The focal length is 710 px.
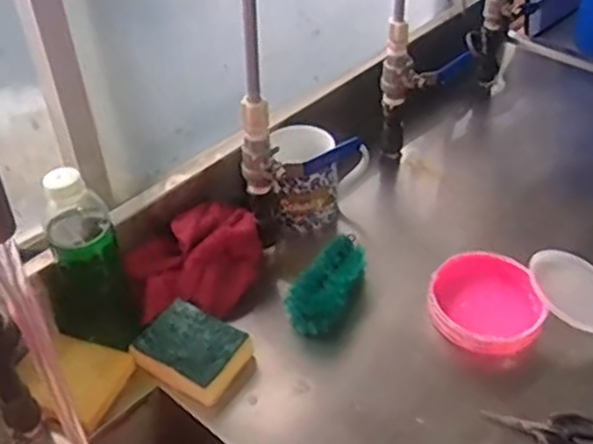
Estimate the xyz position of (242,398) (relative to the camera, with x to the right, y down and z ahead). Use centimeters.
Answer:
(-5.2, 17.2, 69.9)

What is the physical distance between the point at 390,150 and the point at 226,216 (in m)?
0.28

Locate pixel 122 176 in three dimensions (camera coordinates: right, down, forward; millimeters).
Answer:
(-199, -53, 814)

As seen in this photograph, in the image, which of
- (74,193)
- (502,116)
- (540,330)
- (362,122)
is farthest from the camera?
(502,116)

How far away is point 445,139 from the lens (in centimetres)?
115.9

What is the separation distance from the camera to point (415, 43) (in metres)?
1.13

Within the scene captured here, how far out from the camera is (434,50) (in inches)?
43.89

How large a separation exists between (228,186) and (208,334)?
186mm

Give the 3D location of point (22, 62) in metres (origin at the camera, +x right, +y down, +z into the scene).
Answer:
(-0.277, -0.162, 0.717)

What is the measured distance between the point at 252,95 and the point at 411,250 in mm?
432

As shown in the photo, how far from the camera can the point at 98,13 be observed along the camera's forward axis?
748 millimetres

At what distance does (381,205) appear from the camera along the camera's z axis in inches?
39.54

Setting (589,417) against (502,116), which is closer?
(589,417)

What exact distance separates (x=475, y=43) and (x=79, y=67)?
1.989 feet

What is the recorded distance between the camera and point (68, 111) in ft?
2.42

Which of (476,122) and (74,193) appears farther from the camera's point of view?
(476,122)

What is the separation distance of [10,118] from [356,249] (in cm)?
39.3

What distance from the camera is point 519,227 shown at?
908 mm

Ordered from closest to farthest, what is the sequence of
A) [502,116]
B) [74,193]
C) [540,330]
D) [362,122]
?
[74,193]
[540,330]
[362,122]
[502,116]

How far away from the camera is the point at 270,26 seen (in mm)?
1001

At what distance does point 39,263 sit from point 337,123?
16.61 inches

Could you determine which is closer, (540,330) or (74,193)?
(74,193)

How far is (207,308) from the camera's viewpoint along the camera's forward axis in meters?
0.76
